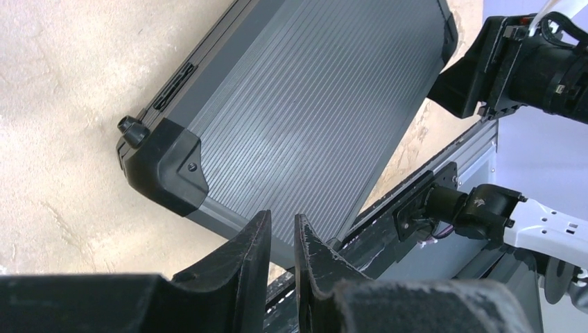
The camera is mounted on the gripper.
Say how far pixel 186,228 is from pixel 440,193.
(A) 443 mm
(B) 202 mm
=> (A)
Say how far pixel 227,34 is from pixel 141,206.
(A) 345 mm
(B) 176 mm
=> (B)
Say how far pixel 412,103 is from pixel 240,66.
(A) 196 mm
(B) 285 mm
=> (A)
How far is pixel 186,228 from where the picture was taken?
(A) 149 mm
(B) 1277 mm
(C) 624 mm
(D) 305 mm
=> (D)
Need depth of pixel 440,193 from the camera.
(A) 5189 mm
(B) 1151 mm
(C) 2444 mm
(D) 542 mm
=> (D)
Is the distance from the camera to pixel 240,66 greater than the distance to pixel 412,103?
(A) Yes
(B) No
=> (B)
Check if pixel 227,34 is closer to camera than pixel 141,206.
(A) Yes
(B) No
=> (A)
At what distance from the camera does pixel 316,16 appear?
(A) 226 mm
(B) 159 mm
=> (A)
